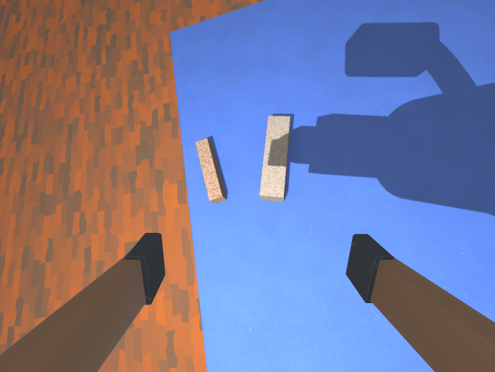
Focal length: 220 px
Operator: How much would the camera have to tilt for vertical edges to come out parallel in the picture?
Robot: roughly 71 deg
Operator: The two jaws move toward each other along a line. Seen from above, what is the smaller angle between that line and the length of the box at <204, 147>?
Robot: roughly 74 deg
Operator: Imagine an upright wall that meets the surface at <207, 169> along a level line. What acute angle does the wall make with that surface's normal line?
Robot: roughly 0 deg
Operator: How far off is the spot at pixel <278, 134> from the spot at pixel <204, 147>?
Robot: roughly 14 centimeters
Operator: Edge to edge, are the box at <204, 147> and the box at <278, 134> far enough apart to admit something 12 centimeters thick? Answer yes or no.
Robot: no
